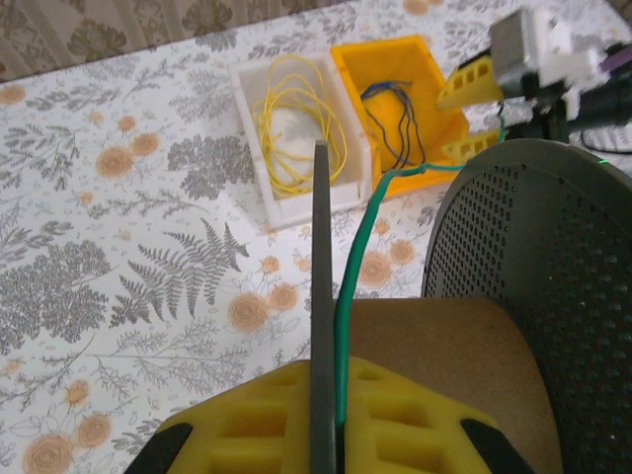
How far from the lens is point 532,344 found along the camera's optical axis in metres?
0.124

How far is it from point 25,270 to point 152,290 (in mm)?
133

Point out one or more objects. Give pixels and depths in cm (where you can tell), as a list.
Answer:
- black spool (553, 287): 11.5 cm
- green cable (355, 254)
- yellow bin (384, 44): 45.8 cm

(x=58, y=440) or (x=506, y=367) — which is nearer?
(x=506, y=367)

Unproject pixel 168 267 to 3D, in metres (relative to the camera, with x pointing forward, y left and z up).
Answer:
(0.415, 0.163, -0.032)

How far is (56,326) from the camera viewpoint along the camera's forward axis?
38.2cm

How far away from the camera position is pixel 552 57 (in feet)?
0.757

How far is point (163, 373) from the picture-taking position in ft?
1.241

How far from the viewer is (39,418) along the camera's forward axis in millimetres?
353

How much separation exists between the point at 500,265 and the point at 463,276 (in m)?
0.028

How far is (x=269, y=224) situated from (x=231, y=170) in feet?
0.274

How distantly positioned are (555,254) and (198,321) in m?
0.356

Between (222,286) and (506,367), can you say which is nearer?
(506,367)

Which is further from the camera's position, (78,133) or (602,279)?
(78,133)

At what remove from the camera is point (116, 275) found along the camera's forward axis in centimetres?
40.6

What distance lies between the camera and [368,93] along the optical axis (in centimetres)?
51.3

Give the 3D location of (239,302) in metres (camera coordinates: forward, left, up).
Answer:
(0.411, 0.085, -0.069)

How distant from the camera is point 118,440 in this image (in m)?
0.354
